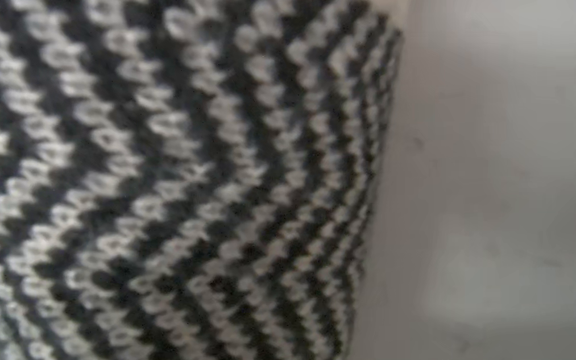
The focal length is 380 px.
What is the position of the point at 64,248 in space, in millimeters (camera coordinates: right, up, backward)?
(-33, -9, -51)

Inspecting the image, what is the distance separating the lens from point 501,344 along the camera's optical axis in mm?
111

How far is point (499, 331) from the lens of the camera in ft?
0.366

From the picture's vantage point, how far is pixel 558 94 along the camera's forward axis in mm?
112

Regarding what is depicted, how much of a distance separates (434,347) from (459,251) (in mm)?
26

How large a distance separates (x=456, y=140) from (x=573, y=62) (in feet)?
0.088

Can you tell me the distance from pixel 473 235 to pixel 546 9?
0.173ft

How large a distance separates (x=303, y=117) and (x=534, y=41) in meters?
0.079

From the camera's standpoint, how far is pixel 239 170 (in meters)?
0.058

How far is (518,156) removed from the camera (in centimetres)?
11.4

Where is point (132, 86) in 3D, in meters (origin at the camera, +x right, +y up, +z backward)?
(-0.021, 0.012, -0.050)

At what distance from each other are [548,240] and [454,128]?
33 mm

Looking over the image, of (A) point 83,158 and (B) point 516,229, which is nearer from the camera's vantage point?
(A) point 83,158

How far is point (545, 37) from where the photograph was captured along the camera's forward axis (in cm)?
11.4

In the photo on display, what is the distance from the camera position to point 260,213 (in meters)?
0.062

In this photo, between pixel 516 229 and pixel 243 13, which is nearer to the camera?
pixel 243 13

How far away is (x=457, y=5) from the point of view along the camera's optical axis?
0.396ft

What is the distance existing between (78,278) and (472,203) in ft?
0.331

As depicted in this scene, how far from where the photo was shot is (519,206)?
113mm

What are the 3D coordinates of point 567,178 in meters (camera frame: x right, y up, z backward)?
(0.063, -0.001, -0.110)
